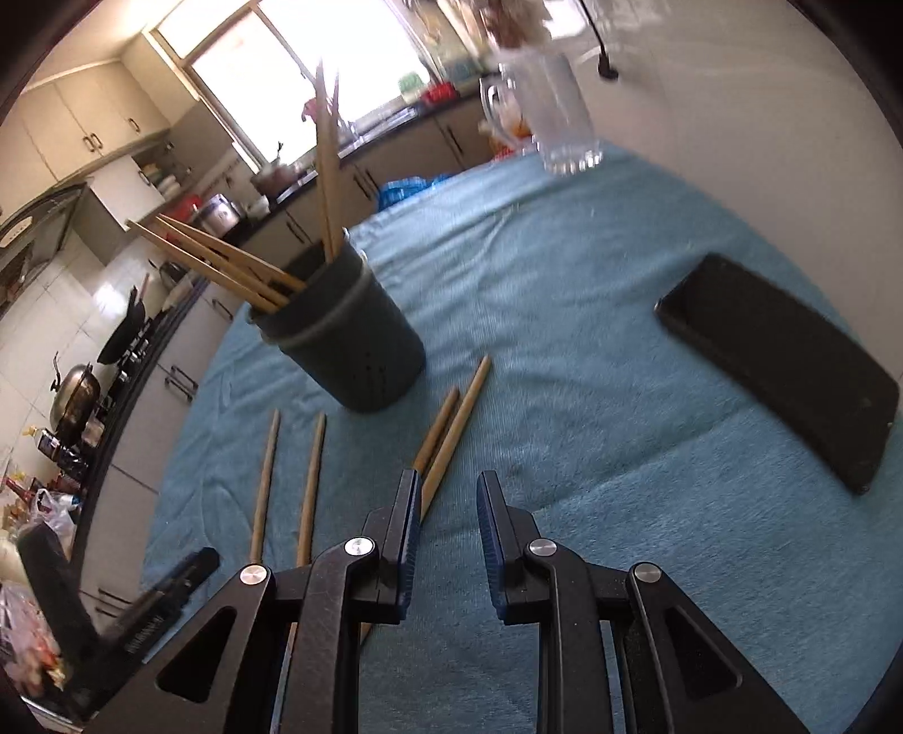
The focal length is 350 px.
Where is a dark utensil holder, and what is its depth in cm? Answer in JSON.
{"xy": [343, 330], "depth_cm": 18.5}
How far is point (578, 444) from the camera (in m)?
0.156
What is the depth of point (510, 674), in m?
0.105
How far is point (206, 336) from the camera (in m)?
1.110
